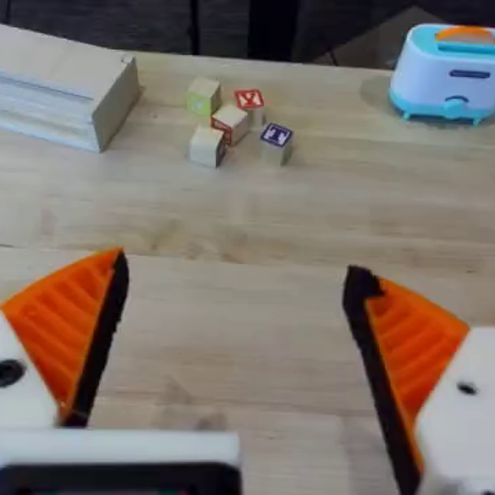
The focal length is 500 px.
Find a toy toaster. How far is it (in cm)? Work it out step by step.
Position in the image: (462, 63)
Edge pixels: (458, 118), (465, 27)
Span in pixels = √((465 − 458)² + (118 − 27)²) = 91 px
True span ≈ 9.9 cm
Depth = focal length × true span ÷ span in pixels = 500 × 9.9 ÷ 91 = 54.4 cm
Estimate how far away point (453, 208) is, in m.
0.534
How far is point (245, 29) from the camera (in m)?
2.243
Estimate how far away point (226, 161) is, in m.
0.558
